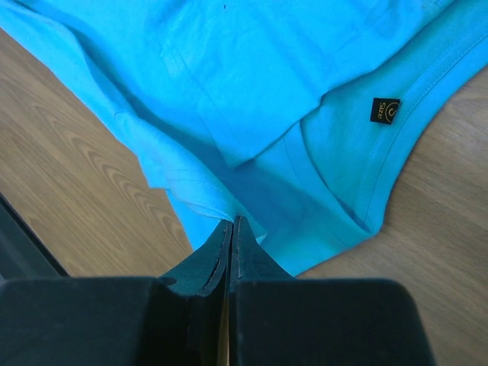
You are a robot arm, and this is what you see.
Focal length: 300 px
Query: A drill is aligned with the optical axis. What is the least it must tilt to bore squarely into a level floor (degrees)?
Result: 31
